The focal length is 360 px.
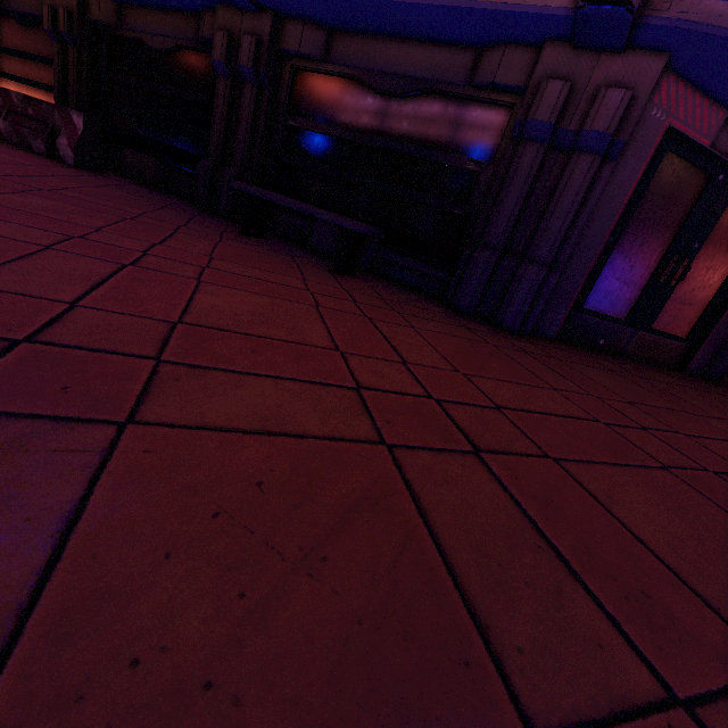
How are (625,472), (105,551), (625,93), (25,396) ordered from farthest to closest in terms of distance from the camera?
(625,93) → (625,472) → (25,396) → (105,551)

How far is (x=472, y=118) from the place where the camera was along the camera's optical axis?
4.73 metres

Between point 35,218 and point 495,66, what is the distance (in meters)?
4.90

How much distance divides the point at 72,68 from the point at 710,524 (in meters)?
11.8

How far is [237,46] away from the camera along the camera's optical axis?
18.3 feet

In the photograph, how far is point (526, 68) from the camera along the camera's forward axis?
13.4 ft

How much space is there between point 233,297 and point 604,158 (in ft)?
13.6

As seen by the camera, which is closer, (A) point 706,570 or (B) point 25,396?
(B) point 25,396

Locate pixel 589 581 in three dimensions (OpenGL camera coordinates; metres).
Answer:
(0.68, -0.65, -1.09)

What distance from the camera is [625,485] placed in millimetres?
1725

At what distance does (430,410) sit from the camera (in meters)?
1.83

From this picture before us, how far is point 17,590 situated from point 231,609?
1.22 feet

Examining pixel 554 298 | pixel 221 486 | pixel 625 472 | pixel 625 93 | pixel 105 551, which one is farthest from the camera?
pixel 554 298

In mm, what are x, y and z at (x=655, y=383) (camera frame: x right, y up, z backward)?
(3438, -235, -4289)

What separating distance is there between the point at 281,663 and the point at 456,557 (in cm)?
54

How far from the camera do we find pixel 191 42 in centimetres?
641

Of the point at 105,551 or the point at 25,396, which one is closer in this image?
the point at 105,551

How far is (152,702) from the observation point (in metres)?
0.57

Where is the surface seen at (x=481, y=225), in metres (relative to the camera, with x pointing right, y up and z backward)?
(1.50, 1.76, -4.64)

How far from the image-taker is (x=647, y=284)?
4961 mm

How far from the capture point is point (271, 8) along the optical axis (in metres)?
5.16

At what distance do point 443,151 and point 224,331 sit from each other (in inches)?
173

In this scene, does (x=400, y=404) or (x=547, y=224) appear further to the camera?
(x=547, y=224)
